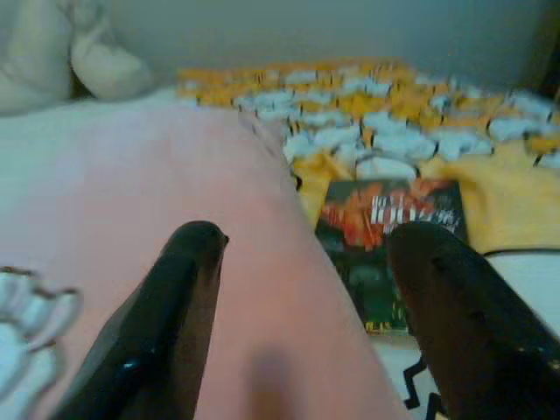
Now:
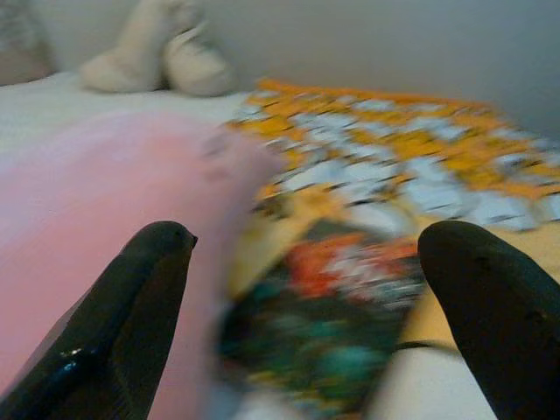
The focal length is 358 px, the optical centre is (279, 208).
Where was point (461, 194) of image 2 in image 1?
[426, 137]
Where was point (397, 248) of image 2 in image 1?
[418, 188]
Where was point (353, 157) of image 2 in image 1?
[315, 125]
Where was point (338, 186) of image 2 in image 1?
[334, 150]
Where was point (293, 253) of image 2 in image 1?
[329, 216]
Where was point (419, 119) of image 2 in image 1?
[349, 81]
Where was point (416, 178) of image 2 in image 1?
[380, 132]
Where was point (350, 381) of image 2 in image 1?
hidden
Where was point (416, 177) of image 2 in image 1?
[379, 130]
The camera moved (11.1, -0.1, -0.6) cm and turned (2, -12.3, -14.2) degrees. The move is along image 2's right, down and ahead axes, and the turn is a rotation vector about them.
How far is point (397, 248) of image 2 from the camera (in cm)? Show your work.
In image 1: (418, 188)
Lens distortion: small
Without the rotation = (418, 188) rotated by (-2, 12.3, 14.2) degrees = (515, 248)
Shift in x = 515 − 397 = 118 px
Pixels from centre = 515 − 279 = 236 px
Depth = (focal length × move right − pixels from centre × move ahead) ÷ shift = (358 × 11.1 − 236 × (-0.6)) ÷ 118 = (3973.8 − (-141.6)) ÷ 118 = 4115.4 ÷ 118 = 34.9 cm
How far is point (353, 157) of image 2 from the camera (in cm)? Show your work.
In image 1: (315, 125)
Lens distortion: small
Without the rotation = (315, 125) rotated by (-2, 12.3, 14.2) degrees = (413, 156)
Shift in x = 413 − 353 = 60 px
Pixels from centre = 413 − 279 = 134 px
Depth = (focal length × move right − pixels from centre × move ahead) ÷ shift = (358 × 11.1 − 134 × (-0.6)) ÷ 60 = (3973.8 − (-80.4)) ÷ 60 = 4054.2 ÷ 60 = 67.6 cm
